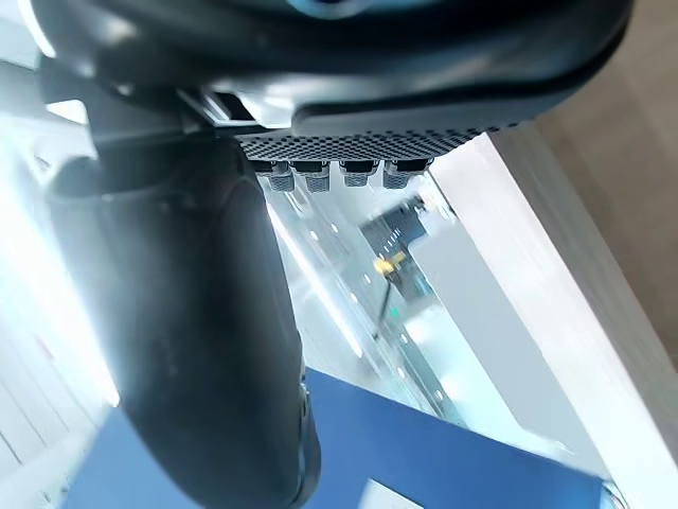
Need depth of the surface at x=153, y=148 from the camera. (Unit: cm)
4.6 cm

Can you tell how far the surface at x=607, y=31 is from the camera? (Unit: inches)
1.8 in

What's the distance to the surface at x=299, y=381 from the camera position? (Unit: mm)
77 mm

